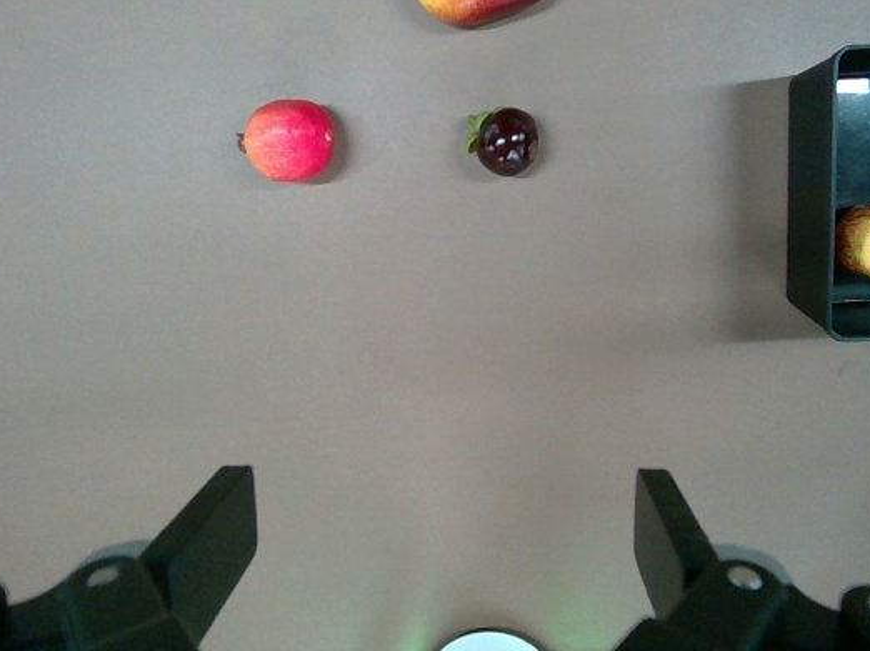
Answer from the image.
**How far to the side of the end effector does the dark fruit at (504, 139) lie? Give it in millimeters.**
right: 26

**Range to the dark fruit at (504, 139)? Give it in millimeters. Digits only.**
571

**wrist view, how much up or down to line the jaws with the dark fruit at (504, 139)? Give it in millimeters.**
up: 131

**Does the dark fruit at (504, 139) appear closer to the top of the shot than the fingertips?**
yes

